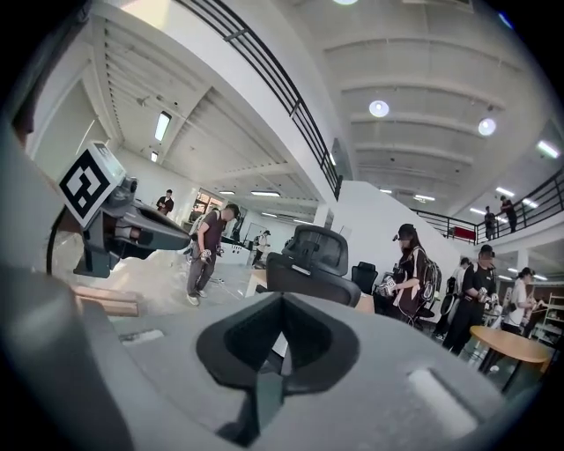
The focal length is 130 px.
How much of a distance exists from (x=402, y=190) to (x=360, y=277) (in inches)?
273.86

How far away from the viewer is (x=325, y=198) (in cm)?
304.3

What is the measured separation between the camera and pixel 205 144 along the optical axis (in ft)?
7.423

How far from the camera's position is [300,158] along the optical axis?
1.911 meters

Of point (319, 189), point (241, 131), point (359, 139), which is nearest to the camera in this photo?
point (241, 131)

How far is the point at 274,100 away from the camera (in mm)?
1254

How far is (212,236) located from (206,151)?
2.042 m

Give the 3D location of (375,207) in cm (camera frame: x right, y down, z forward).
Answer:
(258.9, -46.8, 328.9)

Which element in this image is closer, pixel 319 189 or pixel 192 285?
pixel 192 285

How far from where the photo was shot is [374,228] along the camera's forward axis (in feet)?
10.449

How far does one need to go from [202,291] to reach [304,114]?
12.582 ft

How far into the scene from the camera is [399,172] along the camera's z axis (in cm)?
501.3

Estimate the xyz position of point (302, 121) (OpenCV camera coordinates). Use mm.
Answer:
(351, -1922, 2098)

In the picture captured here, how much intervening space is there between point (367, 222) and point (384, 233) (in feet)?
1.795

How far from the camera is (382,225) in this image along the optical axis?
10.089ft

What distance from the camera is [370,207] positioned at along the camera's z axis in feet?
11.048

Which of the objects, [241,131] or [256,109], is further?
[241,131]

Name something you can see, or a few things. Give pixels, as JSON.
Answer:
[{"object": "chair", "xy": [311, 263]}]
